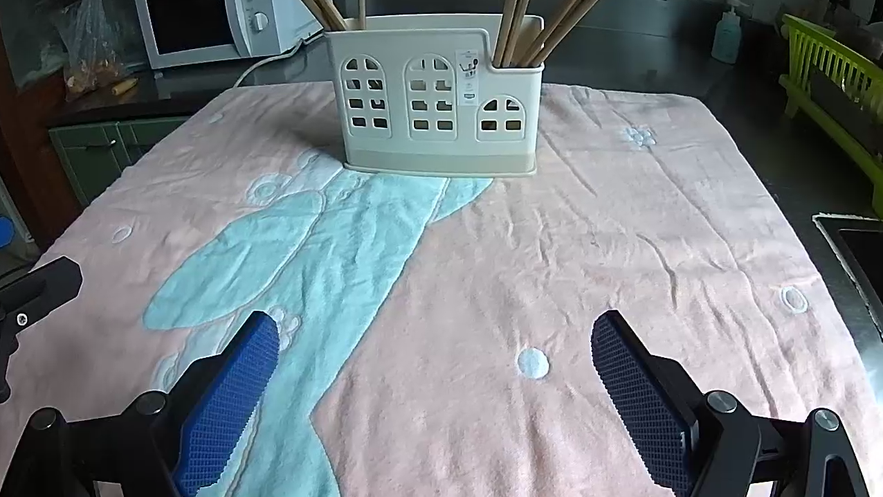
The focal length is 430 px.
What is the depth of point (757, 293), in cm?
25.7
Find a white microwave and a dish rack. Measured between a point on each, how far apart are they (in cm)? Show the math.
White microwave: pixel (223, 8), depth ~ 79.1 cm
Dish rack: pixel (423, 102), depth ~ 37.4 cm
Offset in the image plane ~ 56.1 cm
Depth offset = 79.1 - 37.4 = 41.7 cm
Total distance = sqrt(offset in the image plane**2 + depth offset**2) = sqrt(56.1**2 + 41.7**2) = 69.9 cm
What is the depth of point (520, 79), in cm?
35.2
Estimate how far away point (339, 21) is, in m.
0.341
